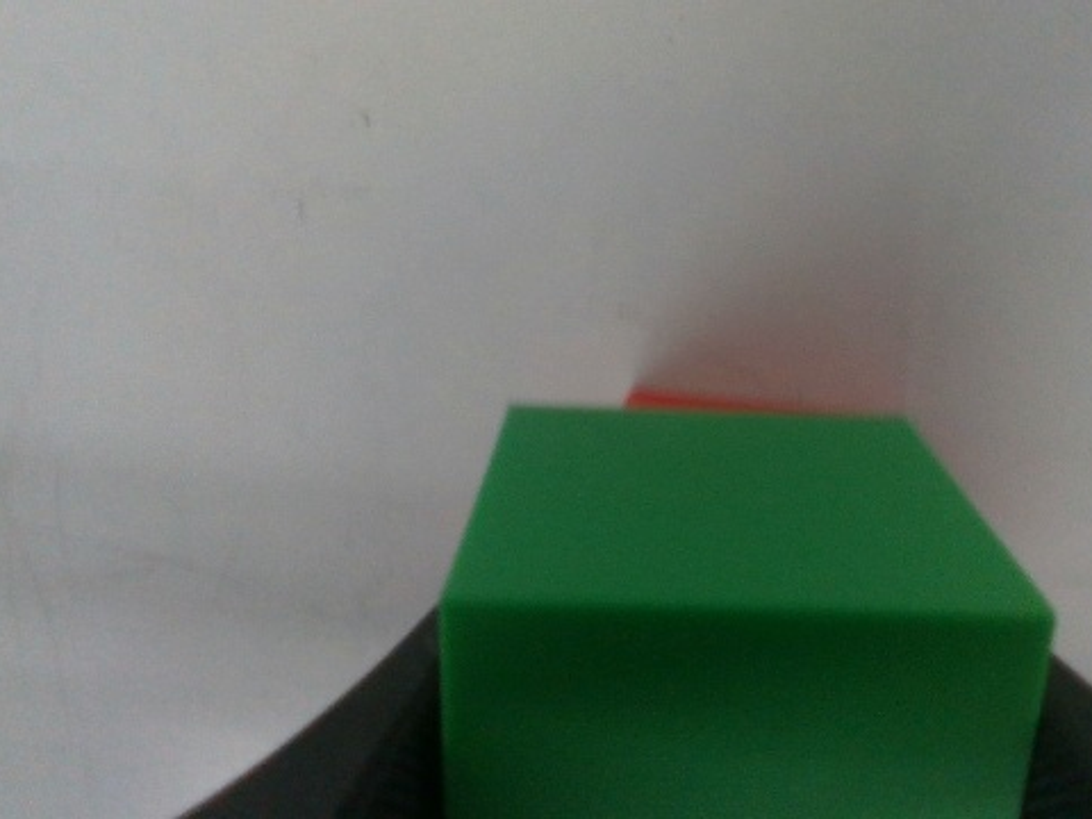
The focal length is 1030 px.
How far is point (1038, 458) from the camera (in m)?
0.173
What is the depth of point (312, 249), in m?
0.176
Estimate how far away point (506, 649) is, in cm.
9.1
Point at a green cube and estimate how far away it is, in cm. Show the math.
Position in the image: (747, 615)
Edges: (440, 611), (1049, 611)
Size in the image = 1049 - 440 = 609 px
Real size ≈ 5.4 cm
Distance = focal length * real size / size in the image = 1030 * 5.4 / 609 = 9.1 cm
